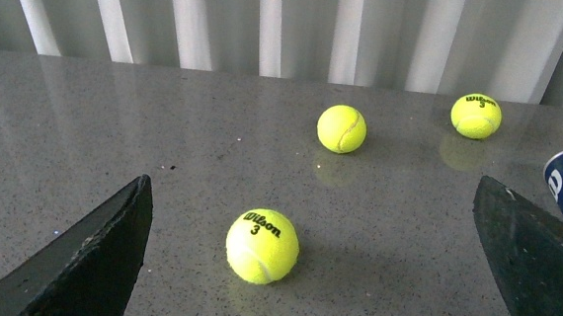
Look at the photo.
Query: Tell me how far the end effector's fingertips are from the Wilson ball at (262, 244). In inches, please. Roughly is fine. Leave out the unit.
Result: 10
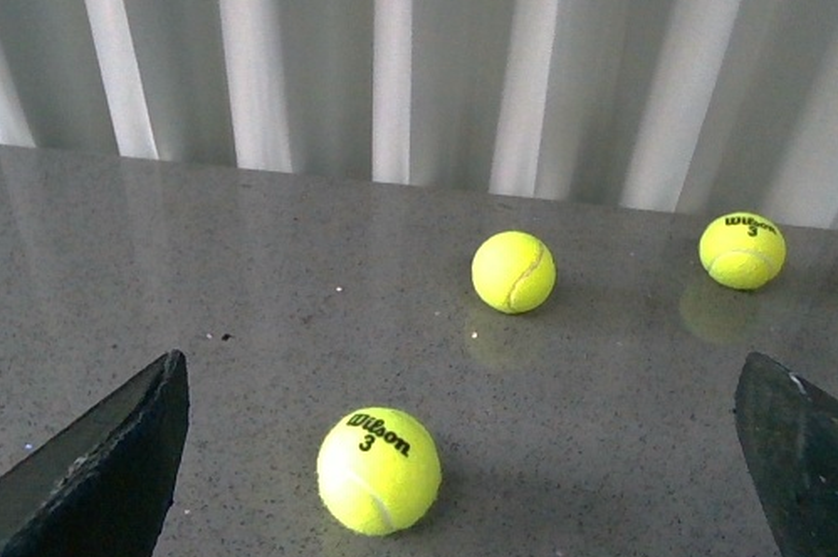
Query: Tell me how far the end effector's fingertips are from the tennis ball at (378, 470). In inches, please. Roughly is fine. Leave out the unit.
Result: 10
